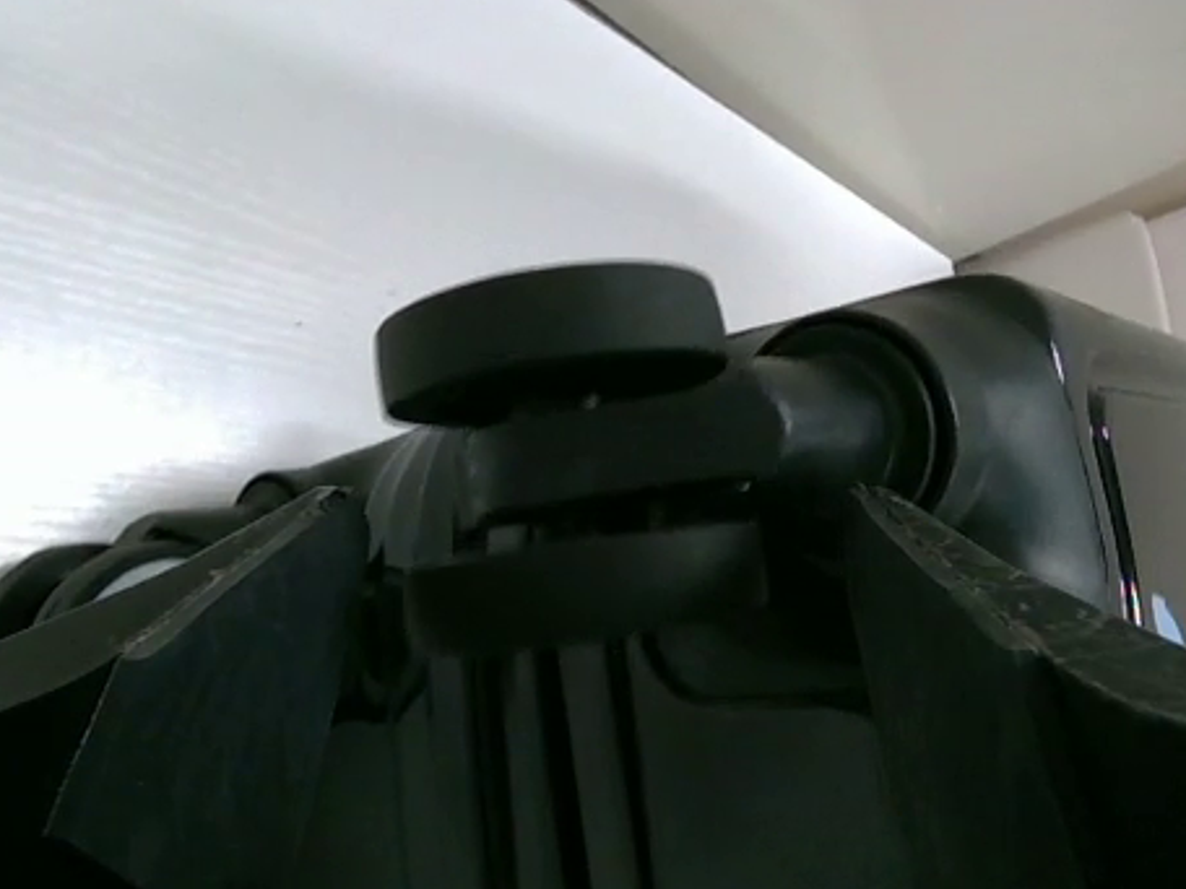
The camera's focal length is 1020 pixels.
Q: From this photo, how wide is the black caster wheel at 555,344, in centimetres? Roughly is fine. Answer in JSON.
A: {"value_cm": 2}
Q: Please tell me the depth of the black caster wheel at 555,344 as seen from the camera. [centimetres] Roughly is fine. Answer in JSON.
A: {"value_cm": 14}
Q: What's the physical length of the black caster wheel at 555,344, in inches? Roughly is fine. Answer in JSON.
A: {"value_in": 2}
